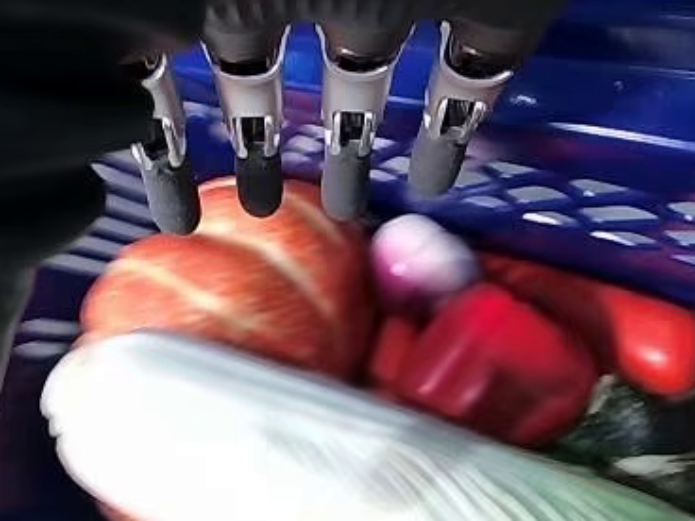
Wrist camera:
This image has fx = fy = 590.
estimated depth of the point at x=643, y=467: 29.8 cm
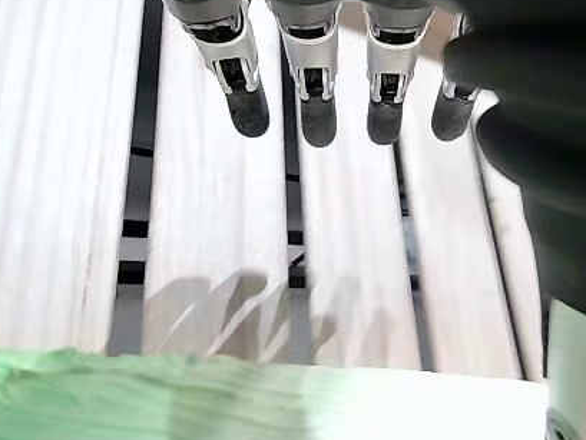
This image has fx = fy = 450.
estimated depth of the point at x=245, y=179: 26.2 cm
